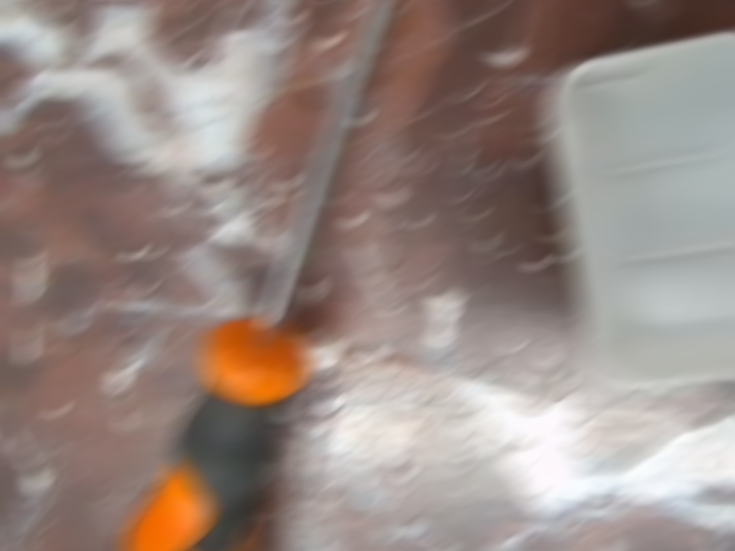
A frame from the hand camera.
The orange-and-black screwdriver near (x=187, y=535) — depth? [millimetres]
160
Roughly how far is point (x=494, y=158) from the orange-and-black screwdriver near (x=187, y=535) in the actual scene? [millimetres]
89
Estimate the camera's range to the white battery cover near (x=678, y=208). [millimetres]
126
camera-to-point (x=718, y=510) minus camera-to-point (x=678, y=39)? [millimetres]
21
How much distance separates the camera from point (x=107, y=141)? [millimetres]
166
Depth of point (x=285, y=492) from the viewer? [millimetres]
176
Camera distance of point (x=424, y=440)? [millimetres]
161
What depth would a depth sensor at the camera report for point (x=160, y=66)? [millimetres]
157
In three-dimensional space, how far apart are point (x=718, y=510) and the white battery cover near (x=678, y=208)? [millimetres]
59
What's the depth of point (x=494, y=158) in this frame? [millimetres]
139
